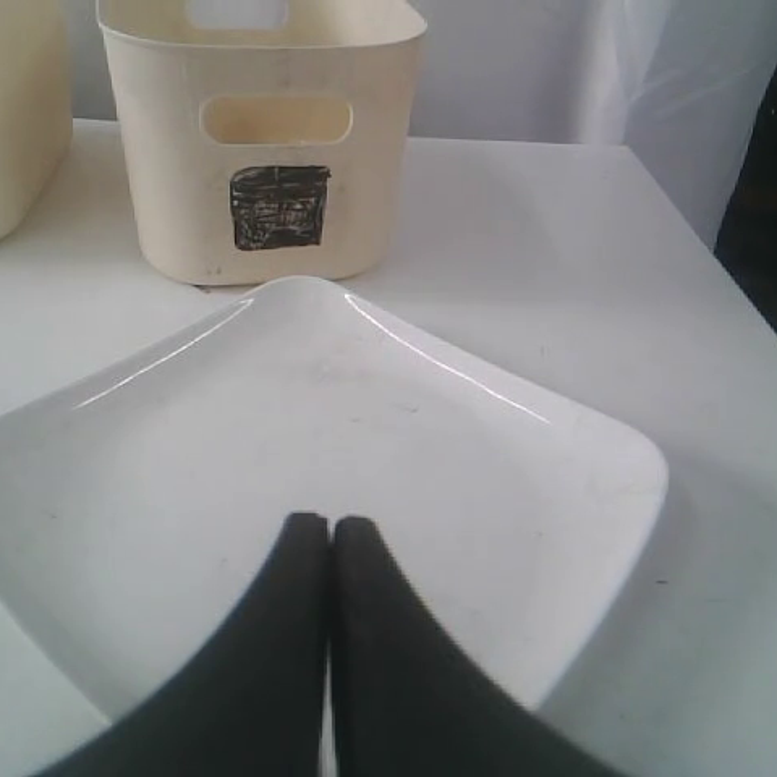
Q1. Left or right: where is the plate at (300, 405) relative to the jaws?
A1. left

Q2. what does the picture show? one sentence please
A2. a gripper's view of an empty white plate on a white table with cream plastic bins behind it.

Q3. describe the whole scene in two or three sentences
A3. a white, squarish plate with rounded corners sits empty on a white table, with dark gripper fingers in front of it. behind it is a cream plastic bin with a handle cutout and a black scribbled square on its front, and part of another cream container shows at the left edge.

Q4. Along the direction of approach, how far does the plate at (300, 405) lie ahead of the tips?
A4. 27.3 cm

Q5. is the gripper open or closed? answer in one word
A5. closed

